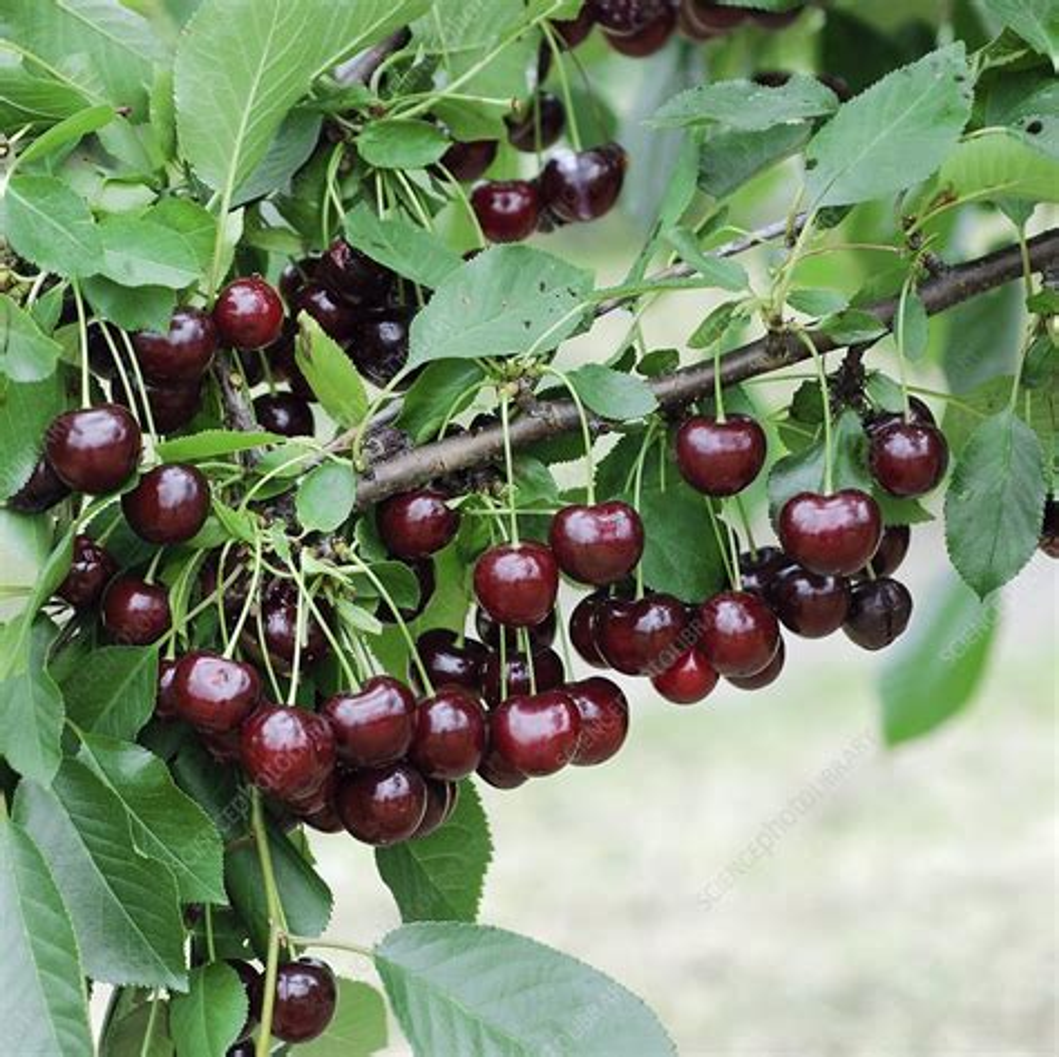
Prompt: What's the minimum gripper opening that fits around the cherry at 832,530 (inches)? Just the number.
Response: 0.9

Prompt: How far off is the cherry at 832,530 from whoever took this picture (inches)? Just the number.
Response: 25.9

